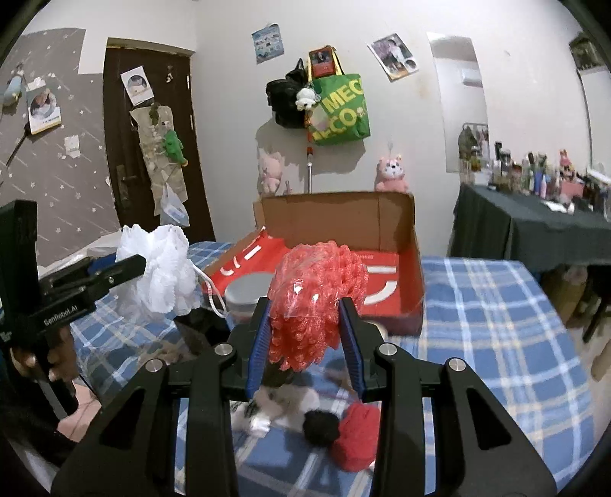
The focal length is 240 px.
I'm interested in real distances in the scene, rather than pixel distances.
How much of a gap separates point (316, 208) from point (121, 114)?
4.683 ft

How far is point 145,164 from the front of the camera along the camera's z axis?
1.20 metres

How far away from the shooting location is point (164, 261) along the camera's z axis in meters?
0.18

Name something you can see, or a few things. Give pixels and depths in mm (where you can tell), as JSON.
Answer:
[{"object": "red puff", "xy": [309, 306], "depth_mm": 104}, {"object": "box", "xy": [414, 268]}]

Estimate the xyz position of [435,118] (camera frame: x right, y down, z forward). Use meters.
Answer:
(0.740, -0.699, 1.032)

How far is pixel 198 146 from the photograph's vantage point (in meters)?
1.66

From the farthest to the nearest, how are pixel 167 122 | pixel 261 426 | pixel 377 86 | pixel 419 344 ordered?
pixel 167 122 → pixel 377 86 → pixel 419 344 → pixel 261 426

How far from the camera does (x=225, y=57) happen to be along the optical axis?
4.177 ft

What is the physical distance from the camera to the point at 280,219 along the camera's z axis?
0.57m

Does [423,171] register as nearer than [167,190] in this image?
Yes

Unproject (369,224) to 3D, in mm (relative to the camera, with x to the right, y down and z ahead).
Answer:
(144, -41, 501)

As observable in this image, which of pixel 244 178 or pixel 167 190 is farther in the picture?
pixel 244 178

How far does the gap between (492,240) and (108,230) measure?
1828 mm

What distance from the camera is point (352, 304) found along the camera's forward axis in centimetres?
10.6

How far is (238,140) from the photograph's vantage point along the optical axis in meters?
1.52

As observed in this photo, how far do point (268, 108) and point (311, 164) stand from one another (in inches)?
19.50

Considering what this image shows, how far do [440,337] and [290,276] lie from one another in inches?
10.41

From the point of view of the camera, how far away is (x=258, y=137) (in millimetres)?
1459
